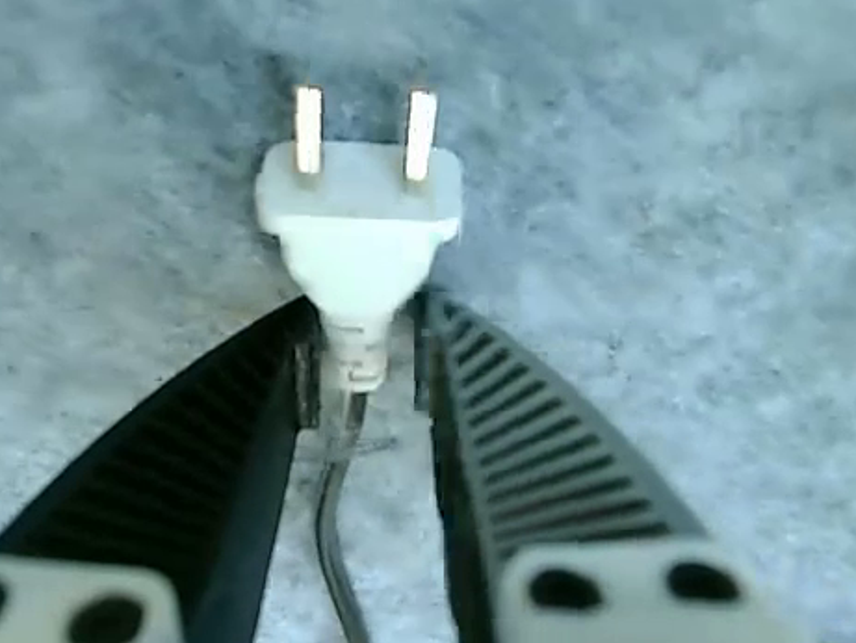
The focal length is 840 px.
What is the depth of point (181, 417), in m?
0.10
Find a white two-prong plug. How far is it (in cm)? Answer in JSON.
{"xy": [359, 212], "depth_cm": 9.9}
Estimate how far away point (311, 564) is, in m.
0.17
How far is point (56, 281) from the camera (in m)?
0.13
